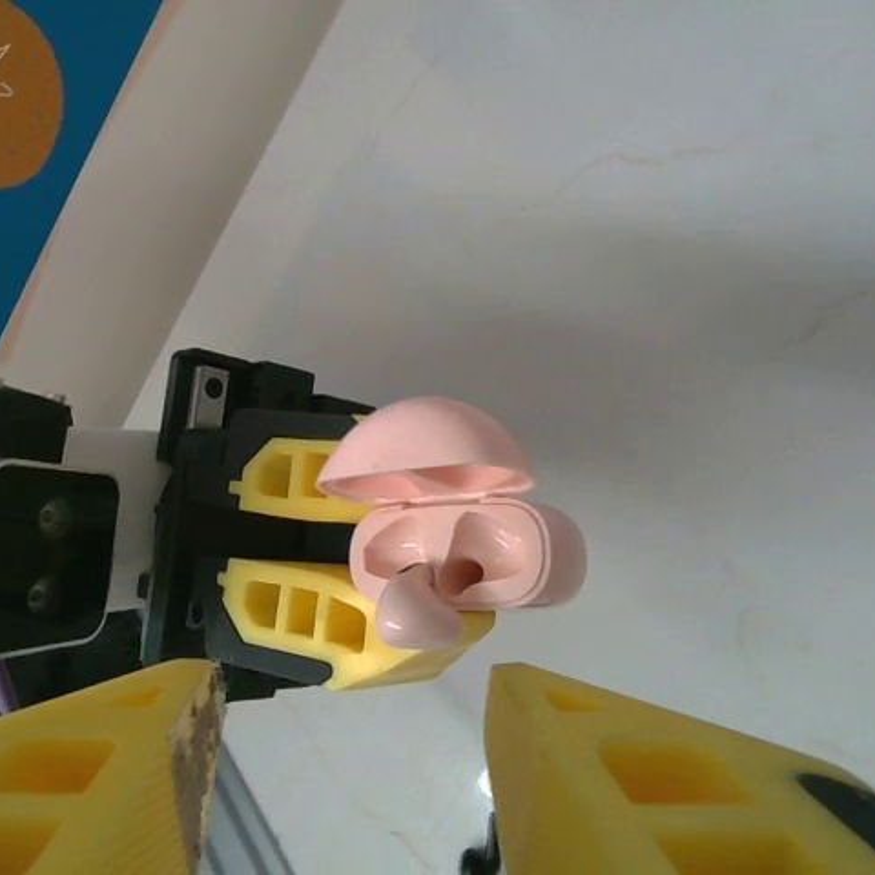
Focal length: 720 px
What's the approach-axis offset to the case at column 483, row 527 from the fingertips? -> The forward offset of the case at column 483, row 527 from the gripper's fingertips along the gripper's axis is 0.051 meters.
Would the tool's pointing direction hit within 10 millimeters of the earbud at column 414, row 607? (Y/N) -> N
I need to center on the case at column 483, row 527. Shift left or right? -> Measured against the claw, the case at column 483, row 527 lies right.
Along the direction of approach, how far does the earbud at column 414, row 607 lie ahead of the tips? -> Along the tool axis, the earbud at column 414, row 607 sits beyond the tool tip by 0.038 meters.
